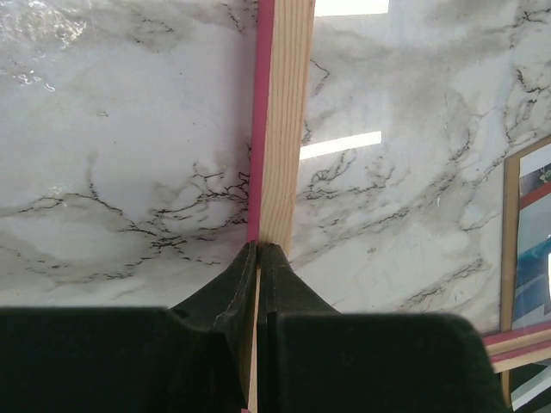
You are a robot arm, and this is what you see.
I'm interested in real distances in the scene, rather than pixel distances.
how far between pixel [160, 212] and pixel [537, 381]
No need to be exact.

Around 17 inches

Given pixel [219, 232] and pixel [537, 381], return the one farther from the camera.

Pixel [537, 381]

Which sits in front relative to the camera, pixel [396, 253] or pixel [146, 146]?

Pixel [146, 146]

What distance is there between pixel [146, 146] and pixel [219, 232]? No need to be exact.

Around 2 inches

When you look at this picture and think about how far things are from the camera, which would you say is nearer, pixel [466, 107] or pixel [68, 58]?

Pixel [68, 58]

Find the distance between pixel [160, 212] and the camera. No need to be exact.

Around 6 inches

